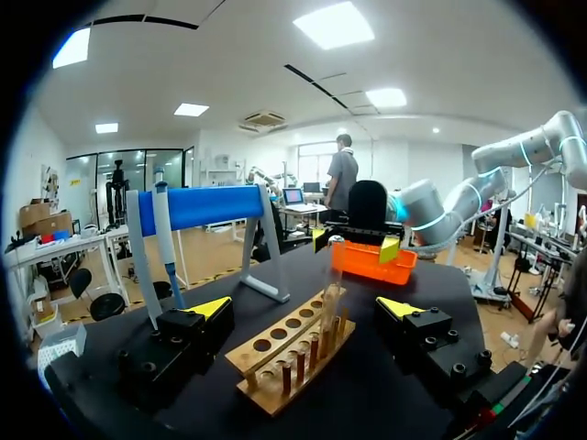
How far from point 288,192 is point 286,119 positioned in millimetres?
2585

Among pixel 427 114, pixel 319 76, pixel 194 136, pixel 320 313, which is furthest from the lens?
pixel 194 136

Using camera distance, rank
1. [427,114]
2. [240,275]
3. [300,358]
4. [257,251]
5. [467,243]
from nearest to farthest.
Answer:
[300,358], [240,275], [257,251], [427,114], [467,243]

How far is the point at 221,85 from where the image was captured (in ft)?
7.06

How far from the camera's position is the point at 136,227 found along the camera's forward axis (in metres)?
0.20

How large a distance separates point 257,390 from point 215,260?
2680mm

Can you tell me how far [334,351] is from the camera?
0.28 metres

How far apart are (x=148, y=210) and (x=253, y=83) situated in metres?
3.00

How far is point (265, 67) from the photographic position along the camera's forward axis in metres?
1.82

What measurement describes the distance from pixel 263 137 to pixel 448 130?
16.095 feet

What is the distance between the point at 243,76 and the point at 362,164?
4.04m

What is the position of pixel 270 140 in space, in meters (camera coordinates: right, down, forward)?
(-1.026, -2.771, 5.568)

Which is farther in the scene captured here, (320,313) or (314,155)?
(314,155)

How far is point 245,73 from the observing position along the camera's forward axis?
192.4cm

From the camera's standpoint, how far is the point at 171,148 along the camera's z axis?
14.437 ft

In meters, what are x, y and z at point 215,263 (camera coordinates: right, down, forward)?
(-1.201, 0.470, 2.476)

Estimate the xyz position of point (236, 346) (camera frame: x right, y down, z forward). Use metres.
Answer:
(-0.119, 0.209, 0.286)

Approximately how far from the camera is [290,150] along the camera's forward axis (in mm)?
6300

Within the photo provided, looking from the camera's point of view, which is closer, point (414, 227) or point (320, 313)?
point (320, 313)

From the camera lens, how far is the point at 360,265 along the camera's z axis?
0.57 metres

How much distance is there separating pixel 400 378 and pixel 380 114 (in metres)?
4.18

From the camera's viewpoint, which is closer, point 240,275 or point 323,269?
point 240,275

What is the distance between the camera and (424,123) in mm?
3013
